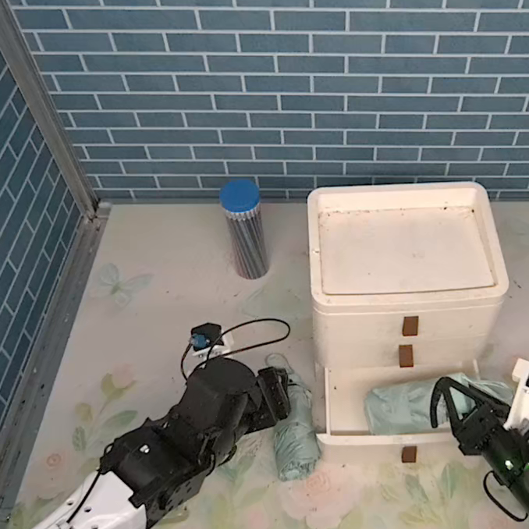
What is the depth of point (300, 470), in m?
0.84
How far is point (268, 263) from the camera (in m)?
1.14
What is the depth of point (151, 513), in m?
0.54
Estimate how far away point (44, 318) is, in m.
1.10
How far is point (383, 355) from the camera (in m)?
0.88
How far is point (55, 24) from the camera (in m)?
0.96
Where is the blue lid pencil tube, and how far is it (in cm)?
(239, 199), 96.1 cm
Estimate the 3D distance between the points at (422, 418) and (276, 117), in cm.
62.9
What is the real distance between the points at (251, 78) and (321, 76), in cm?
12.8
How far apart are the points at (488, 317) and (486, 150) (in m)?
0.47
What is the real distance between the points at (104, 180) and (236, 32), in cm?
47.9
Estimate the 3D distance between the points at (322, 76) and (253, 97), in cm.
13.7
